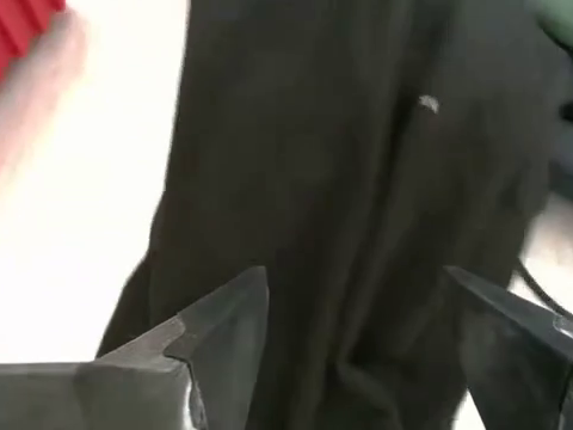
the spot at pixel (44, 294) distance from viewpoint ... 0.245 metres
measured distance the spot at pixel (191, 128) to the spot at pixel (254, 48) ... 0.054 metres
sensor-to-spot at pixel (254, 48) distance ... 0.209 metres
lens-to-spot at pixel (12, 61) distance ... 0.346 metres
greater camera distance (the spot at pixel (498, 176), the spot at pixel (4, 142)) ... The spot at pixel (4, 142)
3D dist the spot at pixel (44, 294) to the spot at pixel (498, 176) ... 0.280 metres
